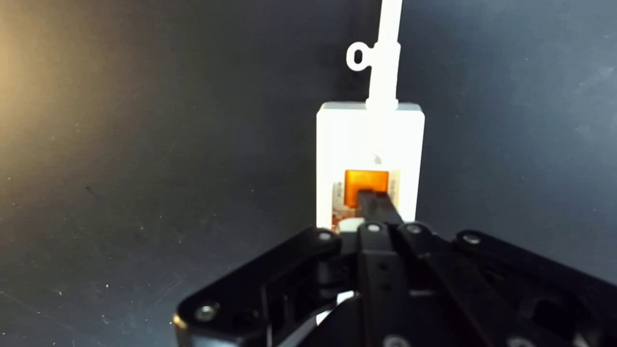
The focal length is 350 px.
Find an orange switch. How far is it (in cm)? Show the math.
Position in the image: (365, 181)
Edge pixels: (344, 188), (388, 190)
Size in the image = √((388 - 344)² + (190 - 188)²) = 44 px
Real size ≈ 2.2 cm
Distance from the camera = focal length × real size / size in the image = 350 × 2.2 / 44 = 17.5 cm
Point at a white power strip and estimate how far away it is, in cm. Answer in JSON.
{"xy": [344, 138], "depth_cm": 17.1}
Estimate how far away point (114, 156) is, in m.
0.236
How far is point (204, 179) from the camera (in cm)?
23.1
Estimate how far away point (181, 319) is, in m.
0.081
